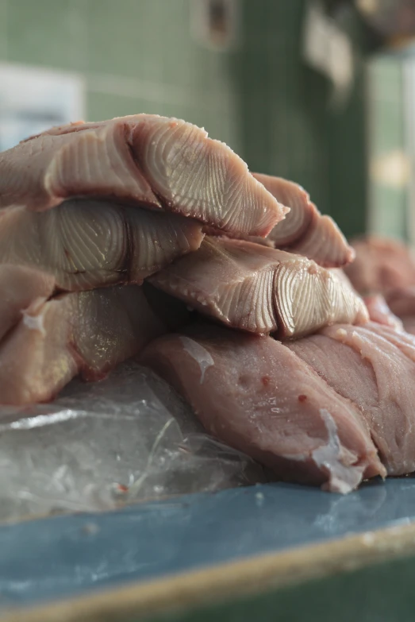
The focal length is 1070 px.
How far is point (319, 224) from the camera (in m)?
0.760
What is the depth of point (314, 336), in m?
0.737
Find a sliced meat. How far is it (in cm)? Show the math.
Location: (267, 404)
Edge pixels: (162, 338), (383, 473)
Size in the image = sqrt((383 - 162)**2 + (473 - 338)**2) = 259 px
Real size ~ 17.0 cm
Distance = focal length * real size / size in the image = 1070 * 17.0 / 259 = 70.2 cm
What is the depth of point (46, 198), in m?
0.685
